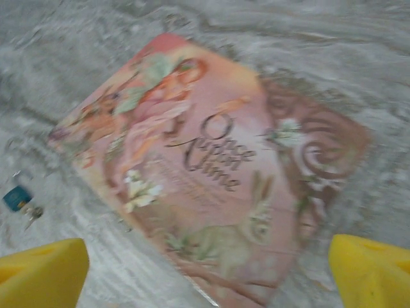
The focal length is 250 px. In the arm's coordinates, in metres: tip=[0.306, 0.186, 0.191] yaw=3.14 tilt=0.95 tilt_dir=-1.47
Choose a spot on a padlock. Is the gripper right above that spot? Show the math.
Padlock: pixel (17, 198)
Where the gripper would land: (227, 267)
Offset right in the image: about -0.263 m
Offset up in the image: about 0.091 m
Image right, in the arm's axes = (cos(yaw), sin(yaw)) = (cos(3.14), sin(3.14)) = (-1.000, 0.002)
Image up, in the arm's axes = (-sin(yaw), cos(yaw)) = (-0.002, -1.000)
Move = offset right * image right + offset up * image up = -0.263 * (-1.000, 0.002) + 0.091 * (-0.002, -1.000) = (0.263, -0.092) m
Target = tip + move = (0.306, 0.186) + (0.263, -0.092) = (0.569, 0.094) m
Distance to move = sqrt(0.263^2 + (-0.092)^2) = 0.279 m
Lined up (within 0.02 m)? 0.279 >= 0.02, so no
